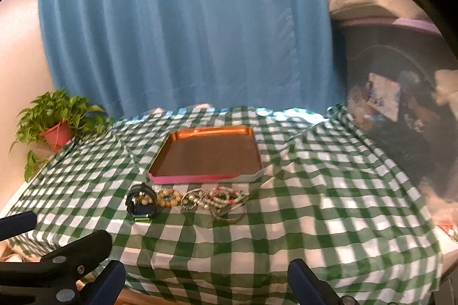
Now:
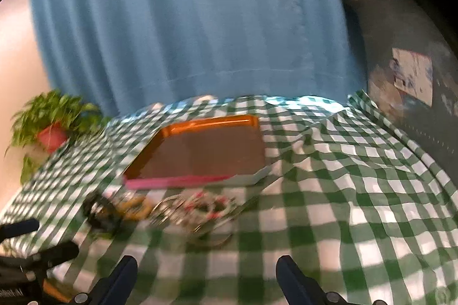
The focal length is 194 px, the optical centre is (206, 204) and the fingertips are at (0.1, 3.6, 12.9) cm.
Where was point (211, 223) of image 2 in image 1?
[228, 207]
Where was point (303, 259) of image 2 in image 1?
[290, 227]
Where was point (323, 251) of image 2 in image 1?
[303, 223]
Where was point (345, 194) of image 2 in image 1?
[318, 189]
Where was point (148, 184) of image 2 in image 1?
[171, 180]
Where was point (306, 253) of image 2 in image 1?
[292, 224]
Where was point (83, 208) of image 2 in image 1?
[127, 198]
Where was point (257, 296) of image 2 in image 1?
[265, 250]
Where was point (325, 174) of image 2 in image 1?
[304, 175]
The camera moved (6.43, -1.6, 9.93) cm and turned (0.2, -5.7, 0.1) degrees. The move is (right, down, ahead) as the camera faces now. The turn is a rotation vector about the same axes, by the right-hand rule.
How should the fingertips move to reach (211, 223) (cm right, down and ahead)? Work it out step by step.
Match in image 1: (228, 207)
Lens distortion: small
Corrected for the turn = (228, 207) rotated by (-0.2, 5.7, -0.1) degrees = (248, 208)
Shift in x = 248 − 211 = 37 px
Pixels from centre = 248 − 206 = 42 px
Depth = (focal length × move right − pixels from centre × move ahead) / shift = (194 × 6.43 − 42 × 9.93) / 37 = (1247.42 − 417.06) / 37 = 830.36 / 37 = 22.4 cm
Right of the camera = (x − centre x) × depth / focal length = (211 − 206) × 22.4 / 194 = 0.6 cm
Down from the camera = (y − centre y) × depth / focal length = (223 − 204) × 22.4 / 194 = 2.2 cm
Offset = (right, down, depth) − fingertips = (0.6, 2.2, 22.4) − (0.1, 3.6, 12.9) = (0.5, -1.4, 9.5) cm
Between the fingers? no
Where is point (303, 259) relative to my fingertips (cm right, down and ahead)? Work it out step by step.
Match in image 1: (290, 227)
Lens distortion: too large to triangulate
Estimated depth ≈ 16.6 cm
Right of the camera ≈ 9.4 cm
Down from the camera ≈ 5.3 cm
Offset = (right, down, depth) − fingertips = (9.4, 5.3, 16.6) − (0.1, 3.6, 12.9) = (9.3, 1.7, 3.7) cm
Between the fingers? no
